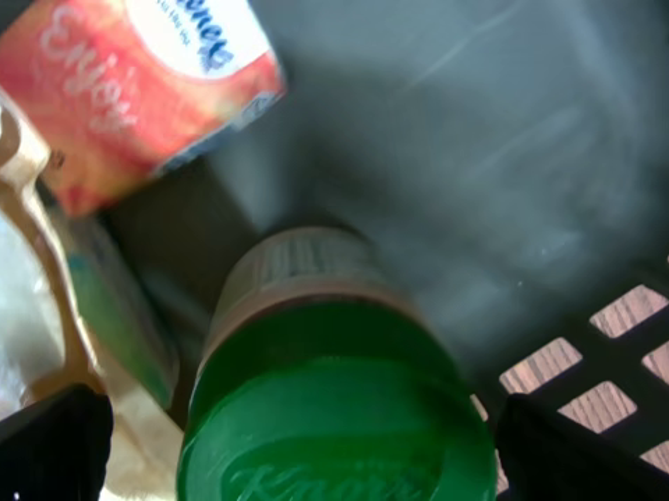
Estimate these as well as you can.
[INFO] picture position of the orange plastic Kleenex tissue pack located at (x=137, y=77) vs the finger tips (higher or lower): higher
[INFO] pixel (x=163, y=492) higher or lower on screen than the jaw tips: lower
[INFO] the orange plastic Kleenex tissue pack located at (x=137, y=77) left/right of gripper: left
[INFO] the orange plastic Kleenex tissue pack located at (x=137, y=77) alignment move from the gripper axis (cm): 4.0 to the left, 6.2 up
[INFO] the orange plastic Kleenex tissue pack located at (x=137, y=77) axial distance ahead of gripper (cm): 5.2
